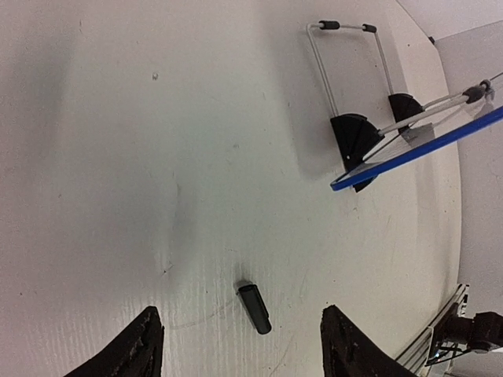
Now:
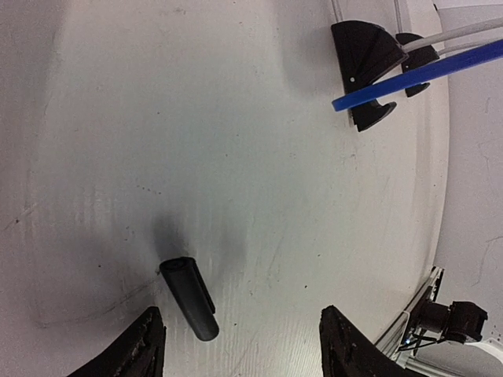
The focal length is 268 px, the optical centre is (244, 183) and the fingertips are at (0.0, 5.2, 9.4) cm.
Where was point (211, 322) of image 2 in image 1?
[267, 322]
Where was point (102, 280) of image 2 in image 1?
[208, 299]
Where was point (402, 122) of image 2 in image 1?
[398, 171]
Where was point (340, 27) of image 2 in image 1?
[337, 120]
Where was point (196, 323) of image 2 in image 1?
[258, 324]
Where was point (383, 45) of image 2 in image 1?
[366, 132]
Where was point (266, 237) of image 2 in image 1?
[297, 271]
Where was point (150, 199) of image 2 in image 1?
[232, 255]
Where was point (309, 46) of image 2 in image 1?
[315, 142]
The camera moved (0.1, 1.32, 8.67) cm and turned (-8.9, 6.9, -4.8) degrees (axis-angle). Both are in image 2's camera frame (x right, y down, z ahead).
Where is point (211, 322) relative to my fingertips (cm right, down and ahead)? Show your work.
Match in image 1: (267, 322)
Lens distortion: too large to triangulate
Depth ~ 10.2 cm
Right of the camera ~ -1.4 cm
Down from the camera ~ 5.8 cm
From the fingertips = (right, down, depth) - fingertips = (-1.4, 5.8, 10.2) - (0.0, 5.2, 9.4) = (-1.4, 0.6, 0.8) cm
Between the fingers? yes
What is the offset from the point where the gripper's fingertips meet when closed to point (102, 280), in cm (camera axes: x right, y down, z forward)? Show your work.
Match in image 1: (208, 299)
Lens distortion: too large to triangulate
Depth ~ 8.1 cm
Right of the camera ~ -5.0 cm
Down from the camera ~ 3.4 cm
From the fingertips = (right, down, depth) - fingertips = (-5.0, 3.4, 8.1) - (0.0, 5.2, 9.4) = (-5.0, -1.8, -1.3) cm
Between the fingers? no
